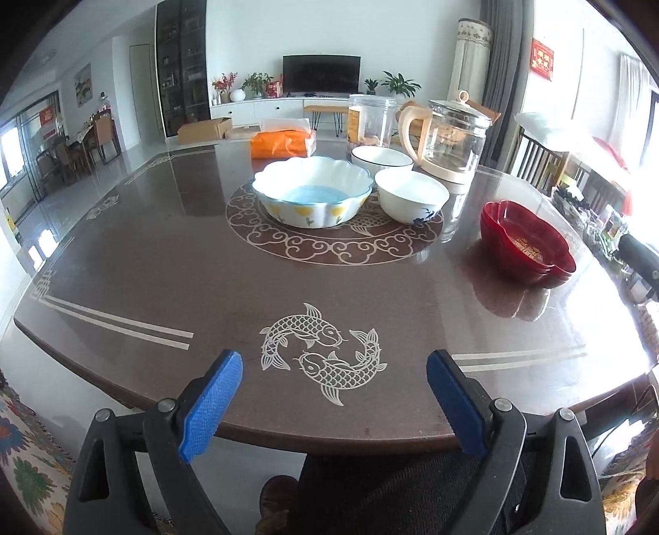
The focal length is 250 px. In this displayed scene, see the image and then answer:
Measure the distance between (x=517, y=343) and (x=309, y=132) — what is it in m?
0.56

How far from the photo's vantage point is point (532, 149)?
1.48 metres

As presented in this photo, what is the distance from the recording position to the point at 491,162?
2022 millimetres

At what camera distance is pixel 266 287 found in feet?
0.87

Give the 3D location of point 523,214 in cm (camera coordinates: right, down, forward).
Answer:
(33.4, -12.1, 34.2)

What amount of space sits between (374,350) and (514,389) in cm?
15.4

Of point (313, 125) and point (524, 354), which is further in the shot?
point (313, 125)

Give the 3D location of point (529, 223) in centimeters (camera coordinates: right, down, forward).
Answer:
(34.3, -10.4, 33.8)

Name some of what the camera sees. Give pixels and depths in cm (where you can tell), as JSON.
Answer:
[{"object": "orange tissue pack", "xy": [284, 142], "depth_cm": 49.7}, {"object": "glass kettle", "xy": [451, 140]}, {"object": "clear jar", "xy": [371, 119]}]

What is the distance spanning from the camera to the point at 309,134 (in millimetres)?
504

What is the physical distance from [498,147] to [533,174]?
52.5 cm

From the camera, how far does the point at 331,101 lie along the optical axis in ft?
7.30

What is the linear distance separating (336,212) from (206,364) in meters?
0.23

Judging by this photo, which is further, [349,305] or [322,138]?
[322,138]

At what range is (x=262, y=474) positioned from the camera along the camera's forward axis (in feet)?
2.01

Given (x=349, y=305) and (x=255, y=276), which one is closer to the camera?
(x=349, y=305)

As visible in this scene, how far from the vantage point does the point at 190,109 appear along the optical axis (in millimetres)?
2240

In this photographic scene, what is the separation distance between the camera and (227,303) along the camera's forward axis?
246 millimetres
